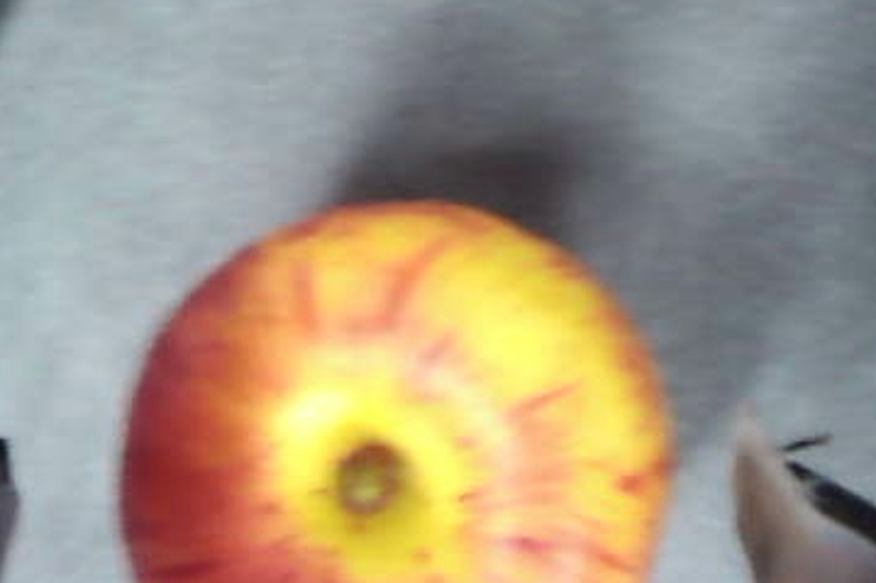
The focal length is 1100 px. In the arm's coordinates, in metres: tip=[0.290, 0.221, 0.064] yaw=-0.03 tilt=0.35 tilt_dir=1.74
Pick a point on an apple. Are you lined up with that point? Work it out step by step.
Apple: at (396, 467)
Going straight down, the gripper lands at: (384, 469)
Gap right in the picture ~ 0.002 m
Gap up in the picture ~ 0.002 m
Picture right, in the arm's axes = (cos(yaw), sin(yaw)) = (cos(-0.03), sin(-0.03)) = (1.000, -0.030)
Picture up, in the arm's axes = (-sin(yaw), cos(yaw)) = (0.030, 1.000)
Move = gap right * picture right + gap up * picture up = 0.002 * (1.000, -0.030) + 0.002 * (0.030, 1.000) = (0.002, 0.002) m
New position = tip + move = (0.290, 0.221) + (0.002, 0.002) = (0.292, 0.223) m
Distance to move = sqrt(0.002**2 + 0.002**2) = 0.003 m
Lined up (within 0.02 m)? 0.003 < 0.02, so yes
